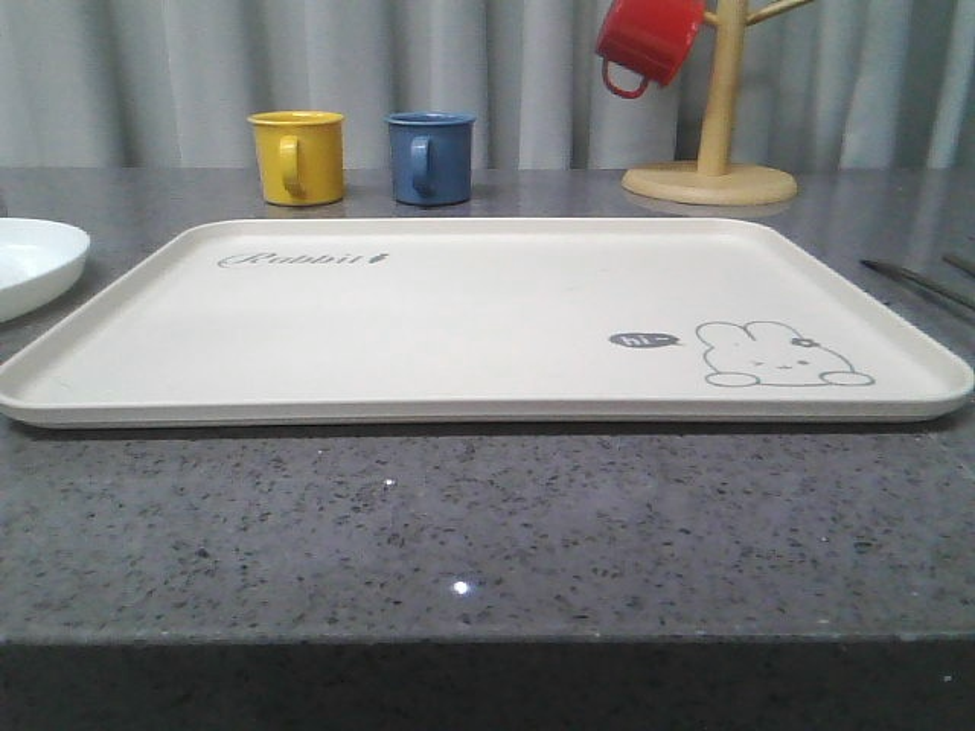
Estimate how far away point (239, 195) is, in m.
0.79
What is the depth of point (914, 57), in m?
0.81
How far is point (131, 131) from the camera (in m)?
0.82
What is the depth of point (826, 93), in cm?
81.5
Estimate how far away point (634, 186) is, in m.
0.66
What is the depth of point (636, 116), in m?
0.76
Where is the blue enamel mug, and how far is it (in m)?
(431, 151), 0.593 m
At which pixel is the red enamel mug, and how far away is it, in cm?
(657, 40), 60.9 cm
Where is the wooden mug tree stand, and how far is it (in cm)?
(713, 178), 66.7 cm
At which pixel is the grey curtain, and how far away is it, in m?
(831, 84), 0.811 m
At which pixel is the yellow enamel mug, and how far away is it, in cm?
(302, 153), 59.0 cm
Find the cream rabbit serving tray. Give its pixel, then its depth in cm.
(831, 343), 34.7 cm
